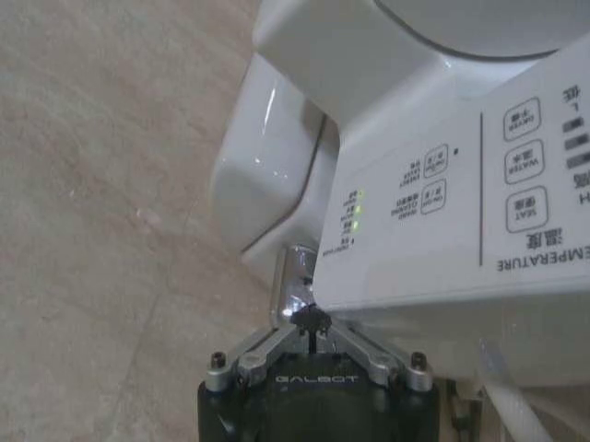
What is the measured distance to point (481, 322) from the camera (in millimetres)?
114

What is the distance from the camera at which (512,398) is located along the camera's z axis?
174 mm

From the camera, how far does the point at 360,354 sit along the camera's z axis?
0.413 feet

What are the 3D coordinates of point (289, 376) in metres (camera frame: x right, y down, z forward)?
(-0.003, 0.043, 0.112)

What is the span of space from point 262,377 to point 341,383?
0.098ft

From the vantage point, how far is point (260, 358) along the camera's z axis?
11.9 cm

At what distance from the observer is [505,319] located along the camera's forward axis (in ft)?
0.345

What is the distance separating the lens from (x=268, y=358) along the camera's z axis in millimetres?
122

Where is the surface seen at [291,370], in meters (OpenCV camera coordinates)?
(-0.002, 0.042, 0.116)

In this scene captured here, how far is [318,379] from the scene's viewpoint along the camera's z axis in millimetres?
110

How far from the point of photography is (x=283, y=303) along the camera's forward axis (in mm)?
241

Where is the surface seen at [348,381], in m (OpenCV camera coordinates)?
(0.019, 0.044, 0.111)

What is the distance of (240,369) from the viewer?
115 millimetres
